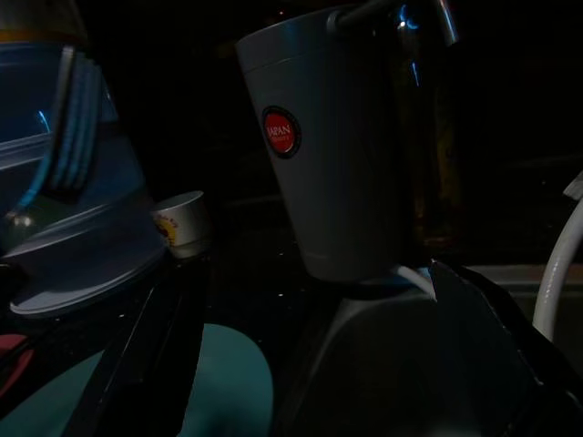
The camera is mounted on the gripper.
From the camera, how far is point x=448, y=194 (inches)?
14.1
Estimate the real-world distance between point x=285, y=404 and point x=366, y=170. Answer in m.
0.199
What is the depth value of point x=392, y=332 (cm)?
35.6
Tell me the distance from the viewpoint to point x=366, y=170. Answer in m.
0.323
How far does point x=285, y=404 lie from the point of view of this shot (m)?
0.269
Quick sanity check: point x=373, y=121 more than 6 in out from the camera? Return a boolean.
true
